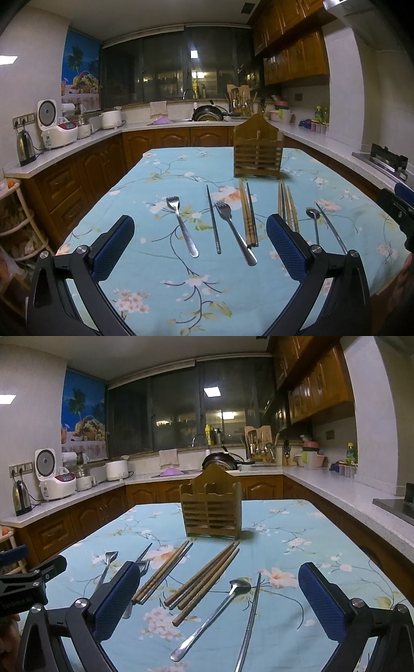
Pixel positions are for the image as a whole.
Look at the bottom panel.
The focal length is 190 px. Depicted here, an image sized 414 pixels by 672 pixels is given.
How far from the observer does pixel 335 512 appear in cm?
56.3

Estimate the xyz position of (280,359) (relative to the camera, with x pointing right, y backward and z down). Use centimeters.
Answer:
(70.8, -138.5, -148.0)

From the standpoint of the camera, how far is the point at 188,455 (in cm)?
204.5

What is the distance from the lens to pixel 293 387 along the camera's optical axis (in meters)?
1.52

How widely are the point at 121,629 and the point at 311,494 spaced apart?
89.1 centimetres

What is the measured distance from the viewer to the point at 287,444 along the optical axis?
1.63 m

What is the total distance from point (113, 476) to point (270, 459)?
5.399 feet

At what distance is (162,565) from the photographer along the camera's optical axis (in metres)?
0.37

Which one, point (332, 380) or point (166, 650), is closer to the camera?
point (166, 650)

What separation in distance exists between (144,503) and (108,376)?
1.95m

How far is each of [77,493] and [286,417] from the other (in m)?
2.26

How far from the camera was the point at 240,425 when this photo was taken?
201.3 cm

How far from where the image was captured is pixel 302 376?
1206mm

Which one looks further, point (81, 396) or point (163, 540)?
point (81, 396)

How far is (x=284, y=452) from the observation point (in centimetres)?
168.3

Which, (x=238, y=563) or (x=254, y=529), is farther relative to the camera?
(x=254, y=529)

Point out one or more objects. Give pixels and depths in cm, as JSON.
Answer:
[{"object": "long-handled spoon", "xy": [208, 621], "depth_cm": 21.8}, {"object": "slatted wooden holder", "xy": [210, 509], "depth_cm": 46.1}]

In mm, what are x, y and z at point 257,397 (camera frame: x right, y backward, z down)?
(565, -1909, -1248)
